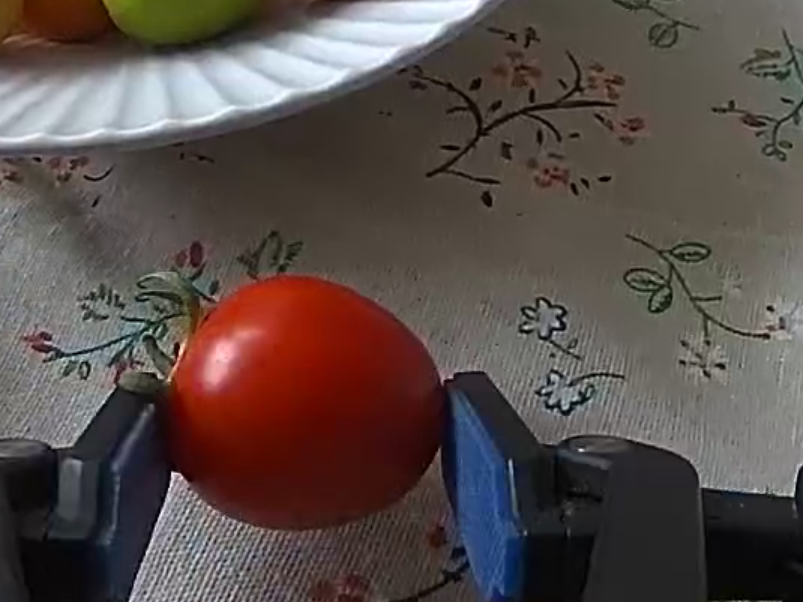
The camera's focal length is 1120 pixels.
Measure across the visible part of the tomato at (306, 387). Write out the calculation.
True span: about 3.2 cm
Edges: (306, 275), (306, 530)
Span in pixels = 530 - 275 = 255 px
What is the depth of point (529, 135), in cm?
23.0
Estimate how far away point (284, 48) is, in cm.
20.7
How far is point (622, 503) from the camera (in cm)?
8.7
